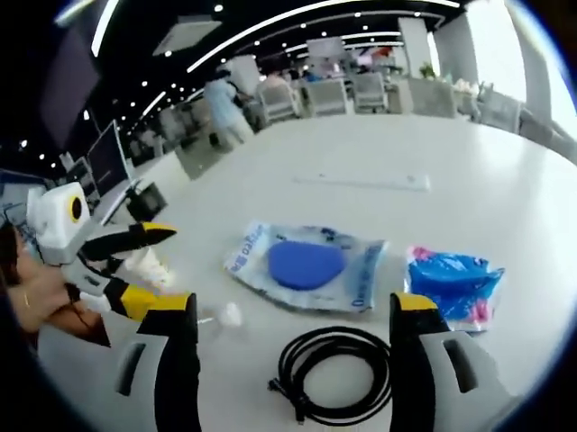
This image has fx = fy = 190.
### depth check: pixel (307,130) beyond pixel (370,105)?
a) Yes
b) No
b

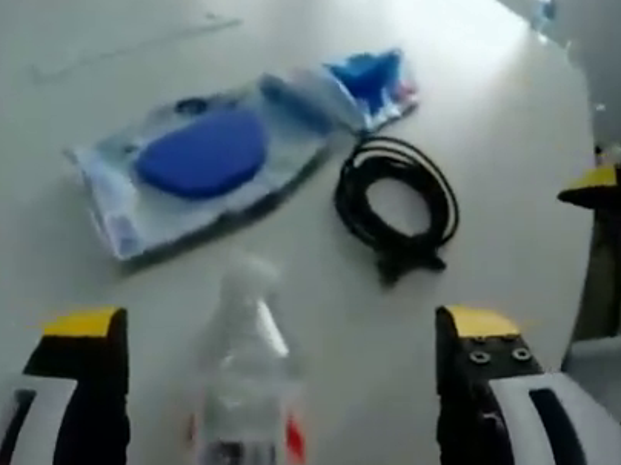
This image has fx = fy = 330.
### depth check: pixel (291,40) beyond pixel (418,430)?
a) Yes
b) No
a

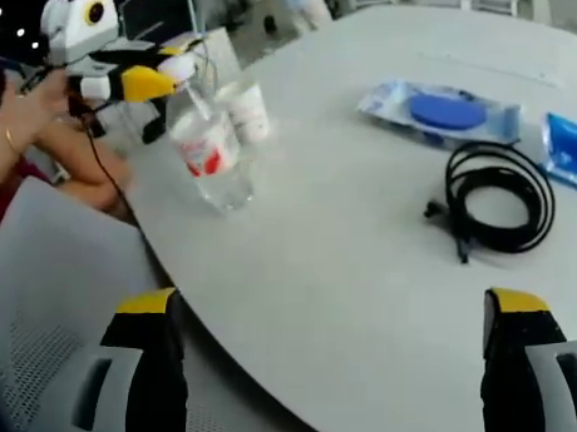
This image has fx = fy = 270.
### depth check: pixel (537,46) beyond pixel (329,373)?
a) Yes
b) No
a

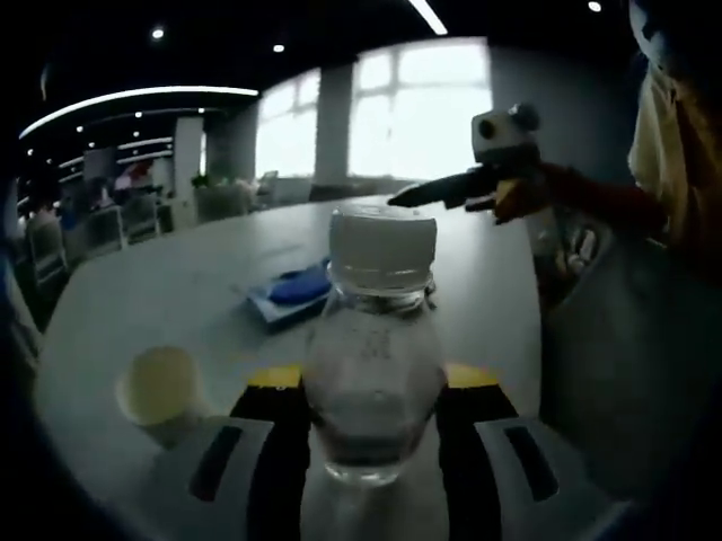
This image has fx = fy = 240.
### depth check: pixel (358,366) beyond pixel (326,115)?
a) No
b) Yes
a

